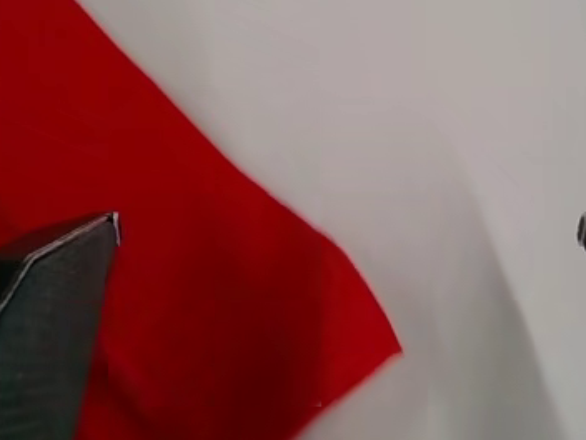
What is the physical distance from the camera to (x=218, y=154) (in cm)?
12.7

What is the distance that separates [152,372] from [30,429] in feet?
0.120

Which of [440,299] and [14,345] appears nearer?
[14,345]

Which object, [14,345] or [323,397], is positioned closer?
[14,345]

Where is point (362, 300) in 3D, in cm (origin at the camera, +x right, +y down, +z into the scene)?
(1.2, 1.4, 11.7)

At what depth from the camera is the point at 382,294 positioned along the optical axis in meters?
0.117

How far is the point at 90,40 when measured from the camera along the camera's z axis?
0.136m

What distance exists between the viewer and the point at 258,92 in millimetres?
131

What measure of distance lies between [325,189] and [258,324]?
2.8cm

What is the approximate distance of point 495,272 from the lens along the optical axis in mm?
118

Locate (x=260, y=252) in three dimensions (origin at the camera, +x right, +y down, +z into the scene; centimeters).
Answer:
(-0.6, 0.6, 12.1)

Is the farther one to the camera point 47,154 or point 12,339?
point 47,154

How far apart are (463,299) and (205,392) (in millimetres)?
47

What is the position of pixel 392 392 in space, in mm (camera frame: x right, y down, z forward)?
(17, 29, 111)

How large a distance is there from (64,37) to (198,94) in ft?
0.107

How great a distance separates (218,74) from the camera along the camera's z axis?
0.435 ft

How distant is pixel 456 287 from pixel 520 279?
12mm

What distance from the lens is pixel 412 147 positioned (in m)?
0.127

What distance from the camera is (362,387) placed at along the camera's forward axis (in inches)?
4.38

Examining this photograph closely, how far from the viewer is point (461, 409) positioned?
0.360 ft

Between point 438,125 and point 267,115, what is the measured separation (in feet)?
0.113
